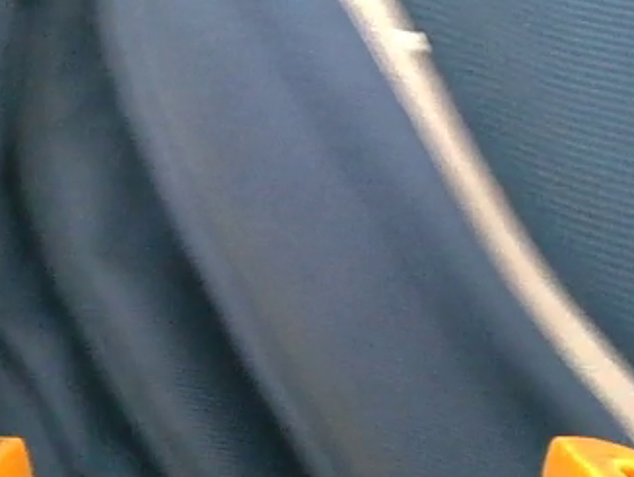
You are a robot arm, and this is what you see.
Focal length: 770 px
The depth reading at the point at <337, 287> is 15 centimetres.
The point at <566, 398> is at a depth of 15 centimetres.
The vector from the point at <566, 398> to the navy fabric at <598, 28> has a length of 7 centimetres.
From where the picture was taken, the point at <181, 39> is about 15 centimetres away.
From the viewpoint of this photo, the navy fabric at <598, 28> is 16 centimetres away.
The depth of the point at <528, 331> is 15 centimetres.
